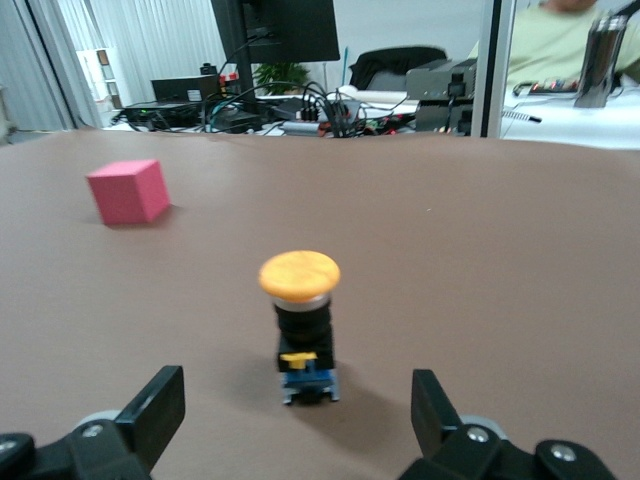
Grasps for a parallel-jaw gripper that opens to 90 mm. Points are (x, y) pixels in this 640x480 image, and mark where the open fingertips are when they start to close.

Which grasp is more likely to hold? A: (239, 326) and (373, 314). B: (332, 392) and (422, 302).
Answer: A

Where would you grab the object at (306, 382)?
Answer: [[247, 328], [362, 310]]

